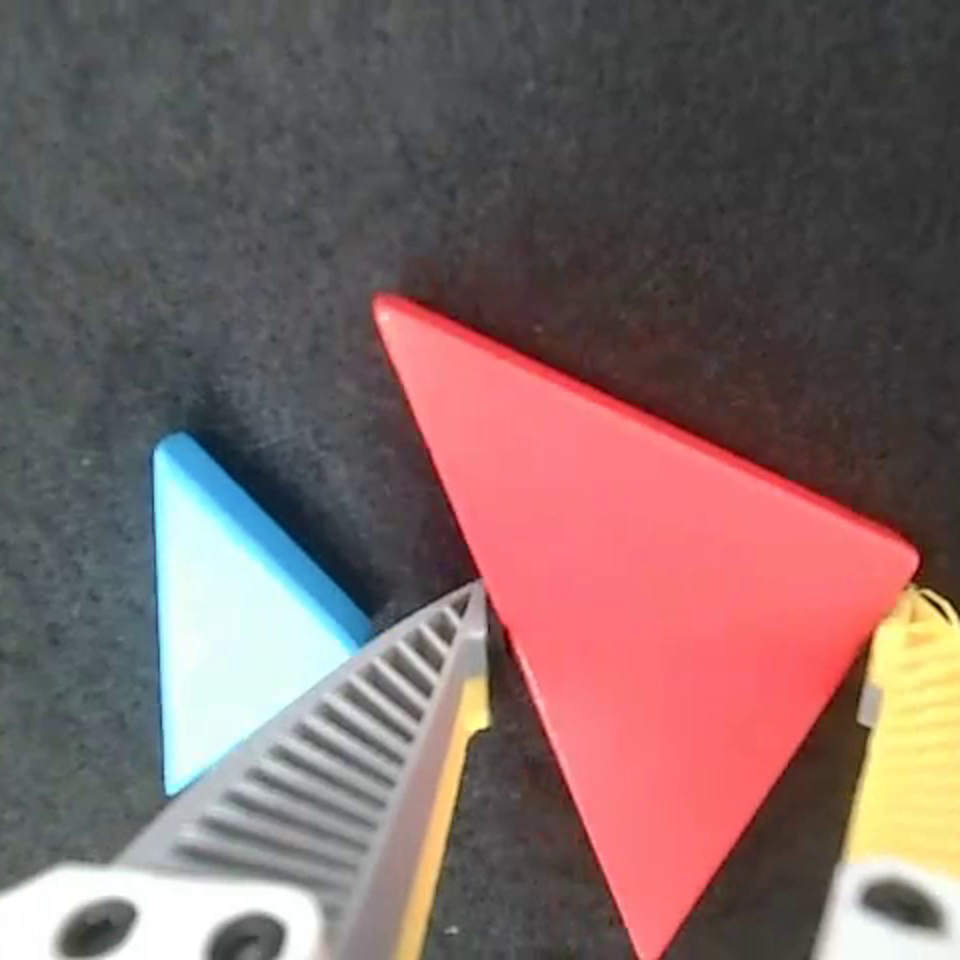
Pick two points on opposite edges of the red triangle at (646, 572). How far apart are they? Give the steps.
Actual size: about 3.9 cm
Opposite edges: (508, 630), (822, 500)
Size in pixels = sqrt((822 - 508)^2 + (630 - 500)^2) = 340 px
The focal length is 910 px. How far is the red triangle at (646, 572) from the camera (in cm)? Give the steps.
Depth = focal length * actual size / size in pixels = 910 * 3.9 / 340 = 10.4 cm
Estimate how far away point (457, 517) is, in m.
0.10
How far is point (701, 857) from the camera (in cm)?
11.3
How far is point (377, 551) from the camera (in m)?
0.12
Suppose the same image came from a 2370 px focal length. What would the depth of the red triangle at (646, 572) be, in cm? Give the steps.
Depth = focal length * actual size / size in pixels = 2370 * 3.9 / 340 = 27.2 cm
